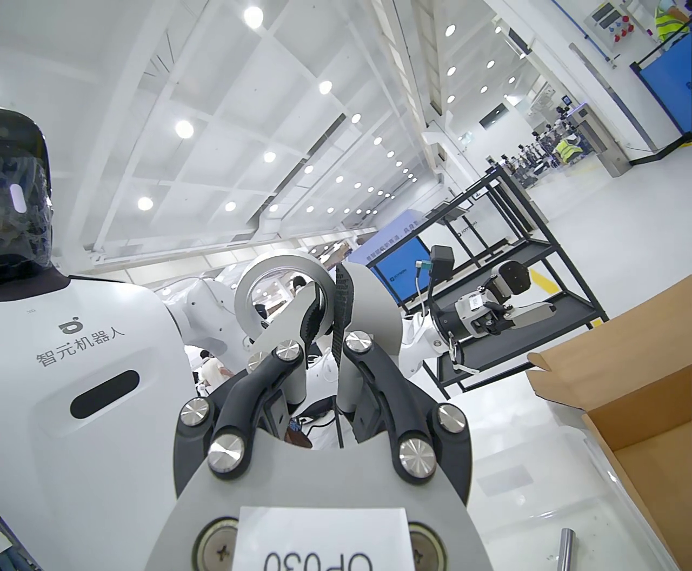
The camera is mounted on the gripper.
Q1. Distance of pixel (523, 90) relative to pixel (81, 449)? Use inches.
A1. 259.7 inches

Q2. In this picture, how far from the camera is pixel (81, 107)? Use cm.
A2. 235.8 centimeters

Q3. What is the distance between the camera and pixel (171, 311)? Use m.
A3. 0.476 meters

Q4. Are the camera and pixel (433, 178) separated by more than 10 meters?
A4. no

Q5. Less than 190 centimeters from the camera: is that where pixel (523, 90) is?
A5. no

